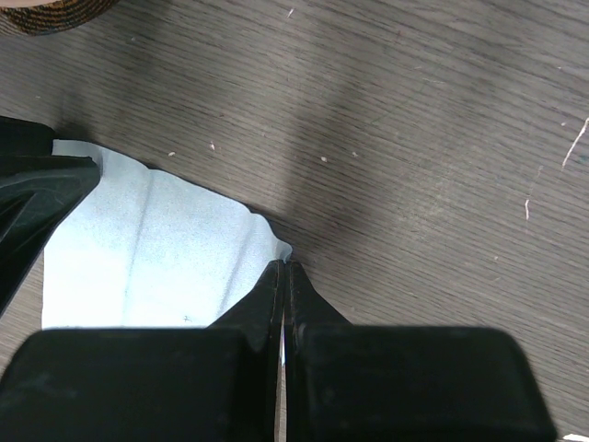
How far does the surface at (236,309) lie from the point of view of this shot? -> 0.092 m
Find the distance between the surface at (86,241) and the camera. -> 0.176 m
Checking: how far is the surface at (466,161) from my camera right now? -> 0.130 m
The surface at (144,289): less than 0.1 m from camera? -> No
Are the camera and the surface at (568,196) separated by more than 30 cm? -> No
